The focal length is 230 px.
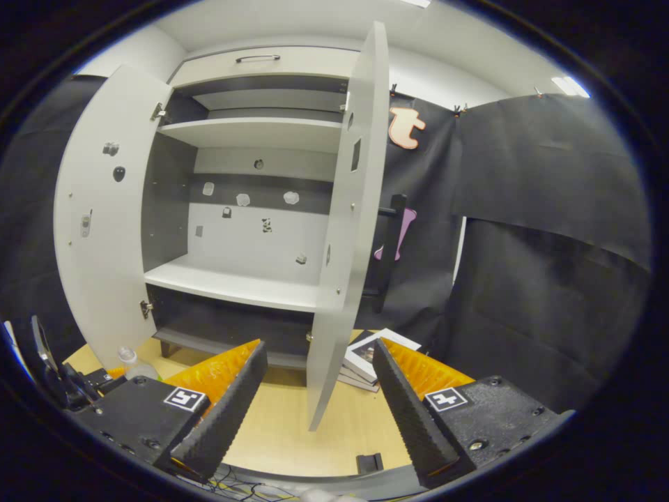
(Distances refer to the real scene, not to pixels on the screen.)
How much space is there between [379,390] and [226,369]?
25.94 inches

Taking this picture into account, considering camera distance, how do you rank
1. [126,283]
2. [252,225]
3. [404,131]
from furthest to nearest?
[404,131], [252,225], [126,283]

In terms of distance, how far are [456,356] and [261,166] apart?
1207mm

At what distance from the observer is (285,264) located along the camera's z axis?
2.415 feet

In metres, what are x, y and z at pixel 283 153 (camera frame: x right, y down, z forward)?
(-0.158, -0.363, 0.653)

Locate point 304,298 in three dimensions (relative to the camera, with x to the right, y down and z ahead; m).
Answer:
(-0.074, 0.135, 0.551)

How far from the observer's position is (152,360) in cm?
48.0

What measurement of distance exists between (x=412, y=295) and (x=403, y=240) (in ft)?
1.074

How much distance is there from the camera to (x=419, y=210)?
99.8cm

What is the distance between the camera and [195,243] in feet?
2.259

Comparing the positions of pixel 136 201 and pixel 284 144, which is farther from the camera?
pixel 284 144

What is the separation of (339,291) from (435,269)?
0.951 metres

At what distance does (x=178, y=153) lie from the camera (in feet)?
1.613

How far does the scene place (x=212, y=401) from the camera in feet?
0.212

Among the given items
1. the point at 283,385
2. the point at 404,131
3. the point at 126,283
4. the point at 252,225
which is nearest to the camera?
the point at 126,283

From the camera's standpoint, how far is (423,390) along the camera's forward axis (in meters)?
0.080

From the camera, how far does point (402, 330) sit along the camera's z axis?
1.108 meters

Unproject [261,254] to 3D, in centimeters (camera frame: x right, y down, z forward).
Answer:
(-24.3, 1.1, 72.2)

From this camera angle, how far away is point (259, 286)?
57.2cm

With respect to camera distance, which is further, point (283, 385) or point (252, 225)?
point (252, 225)

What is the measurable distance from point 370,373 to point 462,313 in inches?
23.48

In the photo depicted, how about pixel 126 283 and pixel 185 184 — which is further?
pixel 185 184

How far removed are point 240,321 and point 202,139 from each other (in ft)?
2.229
